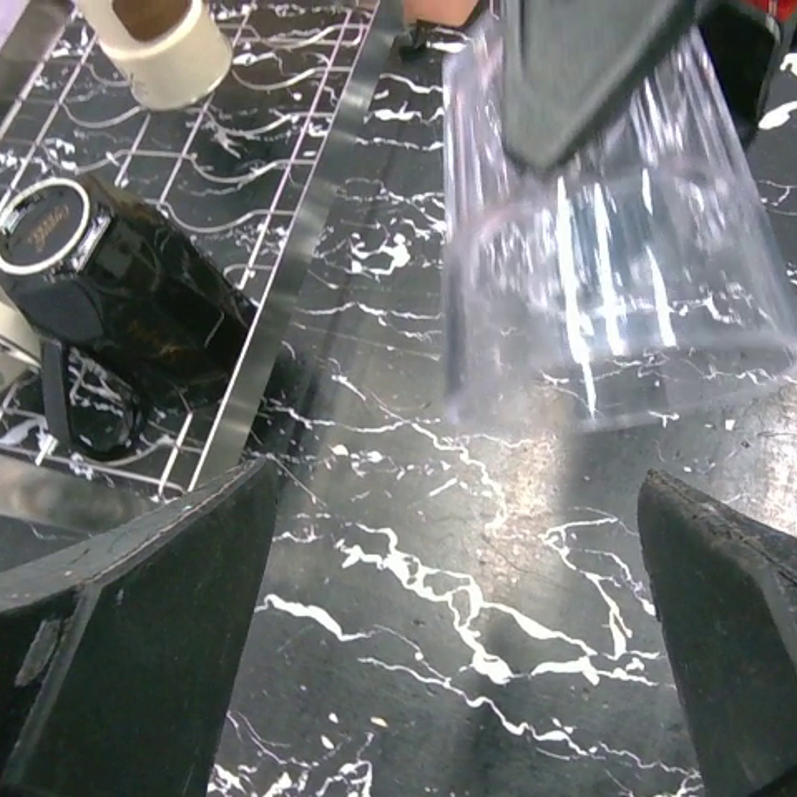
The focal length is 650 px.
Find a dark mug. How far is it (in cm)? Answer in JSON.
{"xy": [113, 286], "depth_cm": 27.0}
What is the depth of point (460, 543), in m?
0.35
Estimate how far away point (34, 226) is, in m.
0.27
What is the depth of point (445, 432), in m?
0.38
